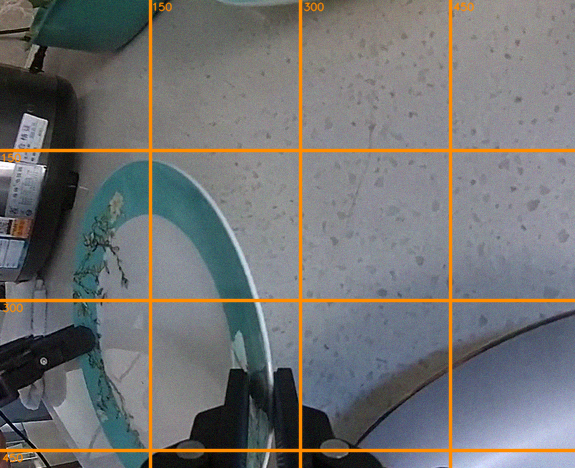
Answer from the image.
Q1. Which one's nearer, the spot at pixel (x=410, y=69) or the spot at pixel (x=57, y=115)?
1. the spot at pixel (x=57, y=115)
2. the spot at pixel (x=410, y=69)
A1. 2

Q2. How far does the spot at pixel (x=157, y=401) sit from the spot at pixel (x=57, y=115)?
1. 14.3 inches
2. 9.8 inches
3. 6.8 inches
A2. 2

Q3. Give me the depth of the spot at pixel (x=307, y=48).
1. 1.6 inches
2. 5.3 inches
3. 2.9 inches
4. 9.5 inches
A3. 2

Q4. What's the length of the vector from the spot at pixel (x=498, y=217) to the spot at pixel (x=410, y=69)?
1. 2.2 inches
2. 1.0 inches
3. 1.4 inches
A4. 1

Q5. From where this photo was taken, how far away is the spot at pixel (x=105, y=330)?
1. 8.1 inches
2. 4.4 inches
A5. 1

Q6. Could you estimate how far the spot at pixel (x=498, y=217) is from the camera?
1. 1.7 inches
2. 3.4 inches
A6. 2

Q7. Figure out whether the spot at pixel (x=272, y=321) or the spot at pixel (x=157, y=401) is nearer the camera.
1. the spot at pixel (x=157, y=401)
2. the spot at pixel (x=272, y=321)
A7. 2

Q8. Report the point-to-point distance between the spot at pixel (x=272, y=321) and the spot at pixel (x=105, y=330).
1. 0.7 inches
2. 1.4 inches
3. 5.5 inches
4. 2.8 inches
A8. 3

